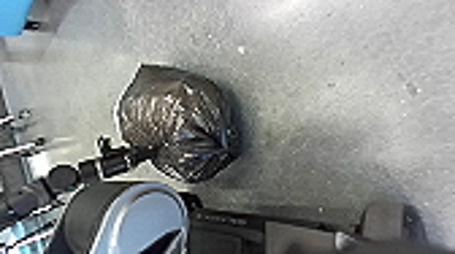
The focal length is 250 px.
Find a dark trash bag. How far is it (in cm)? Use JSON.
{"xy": [177, 120], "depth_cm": 51.7}
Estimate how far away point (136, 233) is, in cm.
31.6
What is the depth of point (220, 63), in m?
0.643
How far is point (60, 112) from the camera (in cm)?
150.4
